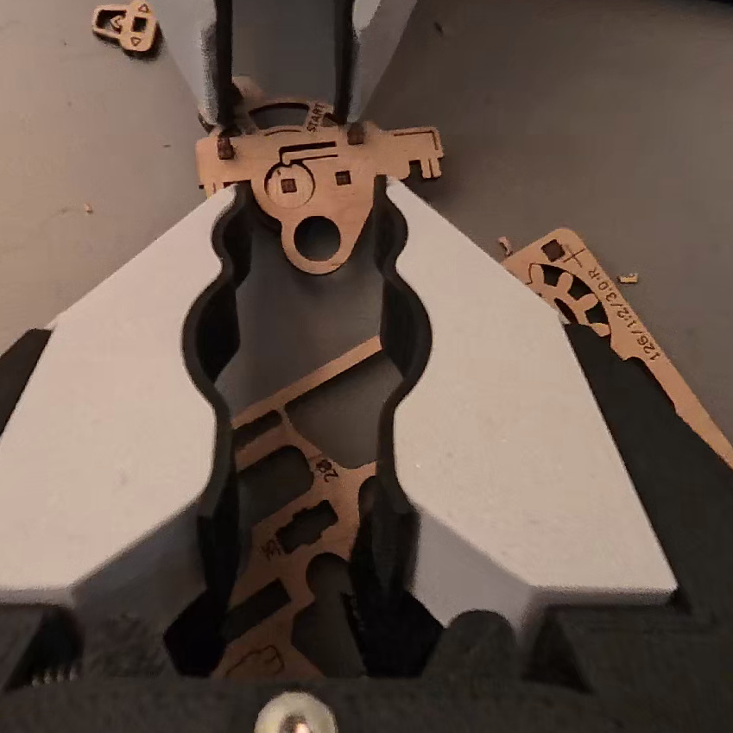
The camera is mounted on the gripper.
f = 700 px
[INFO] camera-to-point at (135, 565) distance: 2.7 inches
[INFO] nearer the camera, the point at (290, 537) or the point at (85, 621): The point at (85, 621)
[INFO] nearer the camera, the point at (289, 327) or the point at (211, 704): The point at (211, 704)
